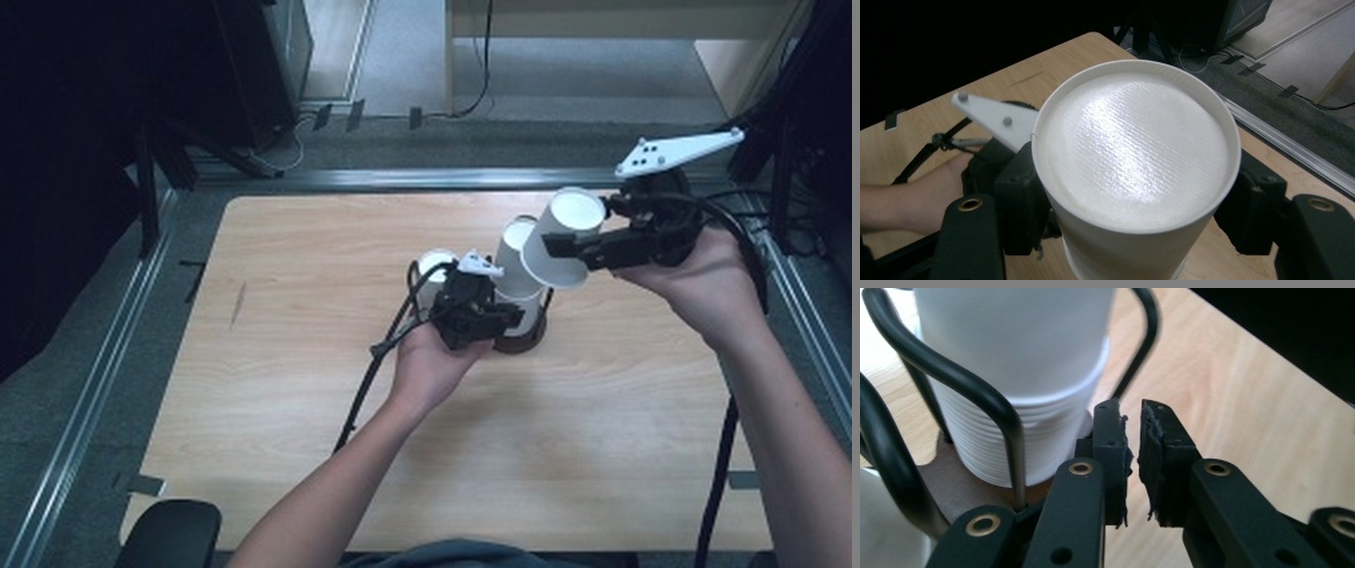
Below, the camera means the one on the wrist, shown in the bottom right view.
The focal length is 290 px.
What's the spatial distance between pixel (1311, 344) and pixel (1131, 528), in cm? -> ~44.9cm
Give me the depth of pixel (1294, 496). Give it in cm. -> ~25.0cm
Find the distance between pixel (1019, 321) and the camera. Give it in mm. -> ~76mm
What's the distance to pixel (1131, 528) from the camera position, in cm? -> ~19.9cm
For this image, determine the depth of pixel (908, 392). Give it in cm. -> ~20.2cm
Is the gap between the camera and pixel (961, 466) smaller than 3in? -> No
